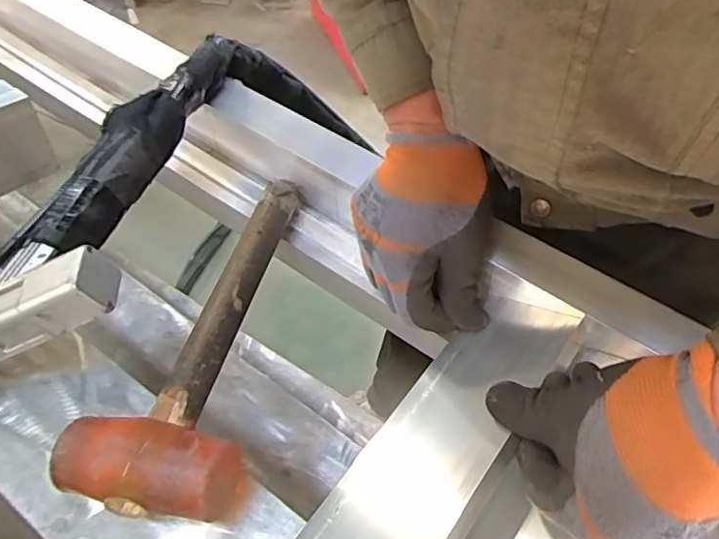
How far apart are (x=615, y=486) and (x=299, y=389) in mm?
519

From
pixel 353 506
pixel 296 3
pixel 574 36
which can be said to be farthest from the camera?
pixel 296 3

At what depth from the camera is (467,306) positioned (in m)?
0.40

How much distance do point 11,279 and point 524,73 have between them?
1.172 ft

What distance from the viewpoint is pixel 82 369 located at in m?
0.45

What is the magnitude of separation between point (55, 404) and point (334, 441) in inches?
8.94

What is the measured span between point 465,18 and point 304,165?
0.32m

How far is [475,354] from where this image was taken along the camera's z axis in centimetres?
38.9

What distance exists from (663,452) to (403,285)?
188 mm

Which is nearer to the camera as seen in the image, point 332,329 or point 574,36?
point 574,36

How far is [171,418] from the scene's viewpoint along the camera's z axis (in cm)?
37.3

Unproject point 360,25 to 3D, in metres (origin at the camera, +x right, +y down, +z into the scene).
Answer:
(0.002, -0.158, 0.368)

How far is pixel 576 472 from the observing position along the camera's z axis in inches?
10.58

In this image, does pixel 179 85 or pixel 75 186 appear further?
pixel 179 85

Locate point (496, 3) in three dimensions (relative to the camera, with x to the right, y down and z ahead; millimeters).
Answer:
(51, -98, 203)

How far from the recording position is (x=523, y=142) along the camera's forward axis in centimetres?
25.2

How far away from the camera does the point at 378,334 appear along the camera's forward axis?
1.34 m

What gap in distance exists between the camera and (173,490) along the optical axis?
33.1cm

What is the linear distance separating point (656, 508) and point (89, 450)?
305mm

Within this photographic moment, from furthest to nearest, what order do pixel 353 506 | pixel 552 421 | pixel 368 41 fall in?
1. pixel 368 41
2. pixel 353 506
3. pixel 552 421

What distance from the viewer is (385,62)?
36.8 cm

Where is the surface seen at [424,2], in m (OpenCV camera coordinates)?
(0.026, -0.104, 0.218)

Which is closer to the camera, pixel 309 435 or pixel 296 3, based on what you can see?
pixel 309 435
